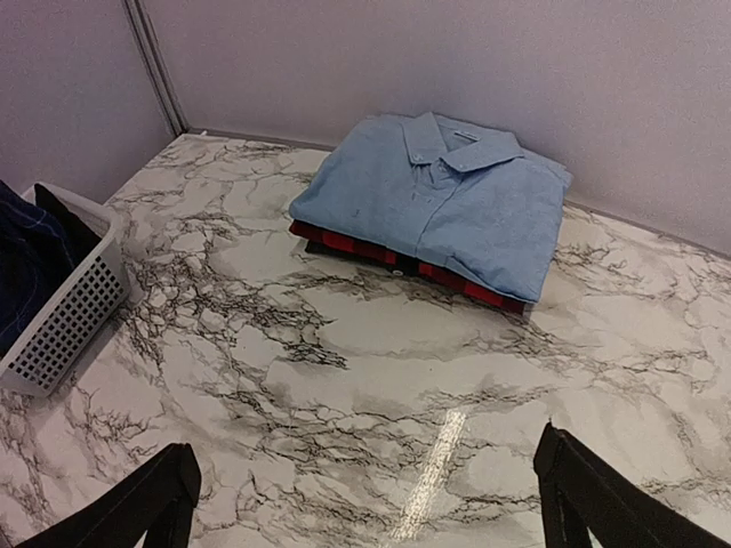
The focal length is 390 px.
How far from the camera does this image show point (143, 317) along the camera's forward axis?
431 mm

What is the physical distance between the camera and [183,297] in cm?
44.5

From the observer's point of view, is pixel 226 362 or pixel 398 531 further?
pixel 226 362

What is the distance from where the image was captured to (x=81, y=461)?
12.30 inches

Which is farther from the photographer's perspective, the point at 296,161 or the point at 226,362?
the point at 296,161

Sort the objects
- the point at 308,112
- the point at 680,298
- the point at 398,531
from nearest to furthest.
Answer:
the point at 398,531
the point at 680,298
the point at 308,112

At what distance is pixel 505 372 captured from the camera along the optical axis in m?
0.344

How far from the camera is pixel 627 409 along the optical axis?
0.297 meters

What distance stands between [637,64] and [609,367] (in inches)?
13.16

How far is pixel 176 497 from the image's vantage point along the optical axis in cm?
7.8

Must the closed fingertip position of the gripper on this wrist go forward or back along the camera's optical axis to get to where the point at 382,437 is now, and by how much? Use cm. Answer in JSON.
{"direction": "forward", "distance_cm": 22.5}

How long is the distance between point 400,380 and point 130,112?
2.382ft

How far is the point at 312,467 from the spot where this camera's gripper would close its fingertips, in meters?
0.246

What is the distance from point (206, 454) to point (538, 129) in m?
0.528

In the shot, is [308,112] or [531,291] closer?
[531,291]

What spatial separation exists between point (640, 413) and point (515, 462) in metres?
0.139

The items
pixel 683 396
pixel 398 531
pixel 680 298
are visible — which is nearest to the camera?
pixel 398 531

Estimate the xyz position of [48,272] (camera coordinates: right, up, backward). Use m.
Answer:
(-0.380, -0.002, -0.384)

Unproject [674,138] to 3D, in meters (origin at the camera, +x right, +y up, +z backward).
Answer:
(0.389, 0.161, -0.352)

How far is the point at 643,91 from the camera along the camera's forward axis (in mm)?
339

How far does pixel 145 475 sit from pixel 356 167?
1.336 feet

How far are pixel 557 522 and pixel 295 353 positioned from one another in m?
0.326

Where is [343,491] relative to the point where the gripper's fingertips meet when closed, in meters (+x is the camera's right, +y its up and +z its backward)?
(-0.012, -0.130, -0.197)

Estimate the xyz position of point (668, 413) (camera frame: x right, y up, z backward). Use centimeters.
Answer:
(30.6, -14.0, -28.3)

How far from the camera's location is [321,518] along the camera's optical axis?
27.6 cm

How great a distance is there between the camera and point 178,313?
16.94 inches

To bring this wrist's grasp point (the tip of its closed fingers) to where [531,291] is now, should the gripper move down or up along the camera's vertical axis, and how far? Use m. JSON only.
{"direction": "up", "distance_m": 0.033}
